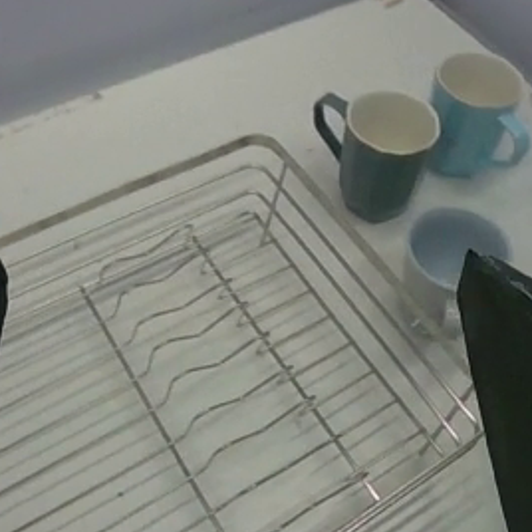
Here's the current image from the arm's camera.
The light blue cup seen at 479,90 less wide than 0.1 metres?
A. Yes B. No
A.
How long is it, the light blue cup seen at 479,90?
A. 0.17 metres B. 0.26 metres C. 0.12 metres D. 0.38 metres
C.
